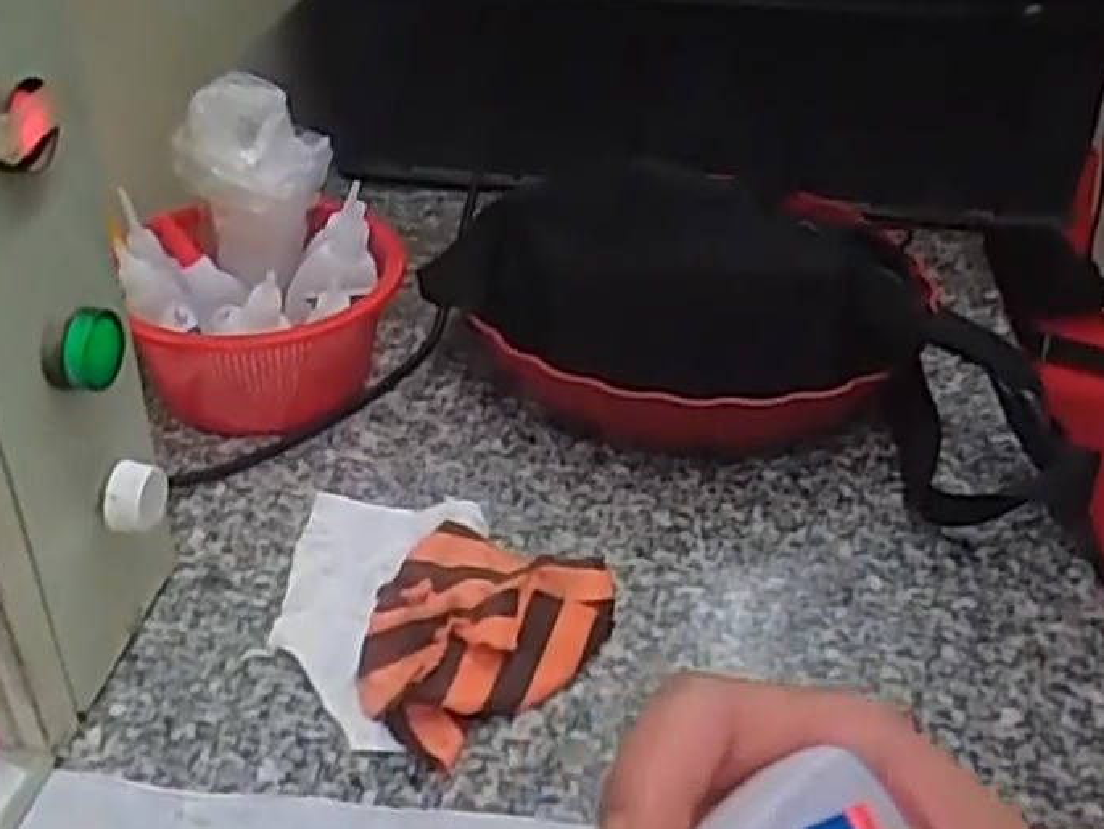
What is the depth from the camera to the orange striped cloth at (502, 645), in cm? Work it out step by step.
Opposite edges: (599, 560), (435, 768)
True size across the line of sight ≈ 10.5 cm
Size in the image = √((599 − 435)² + (768 − 560)²) = 265 px
Focal length ≈ 1180 px
Depth = focal length × true size ÷ size in the image = 1180 × 10.5 ÷ 265 = 46.8 cm
